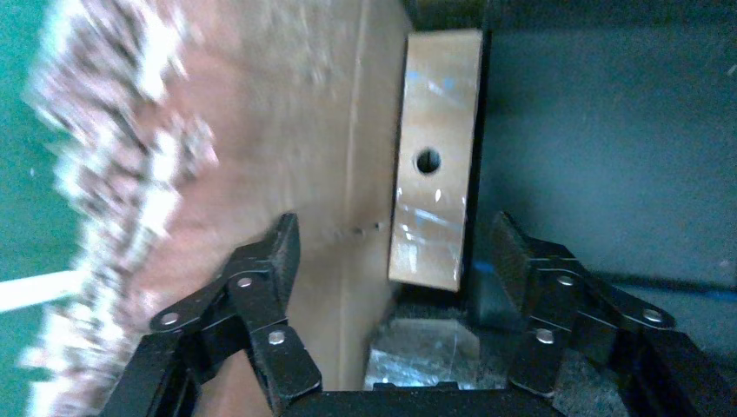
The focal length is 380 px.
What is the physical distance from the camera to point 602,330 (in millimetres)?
104

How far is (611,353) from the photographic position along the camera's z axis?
10.4 cm

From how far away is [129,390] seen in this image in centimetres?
7.9

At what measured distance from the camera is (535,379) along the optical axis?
0.08m

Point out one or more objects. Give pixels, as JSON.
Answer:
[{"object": "taped box", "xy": [433, 208]}]

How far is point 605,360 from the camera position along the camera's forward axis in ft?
0.35

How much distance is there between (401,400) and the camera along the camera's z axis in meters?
0.07

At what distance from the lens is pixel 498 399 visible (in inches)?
2.85
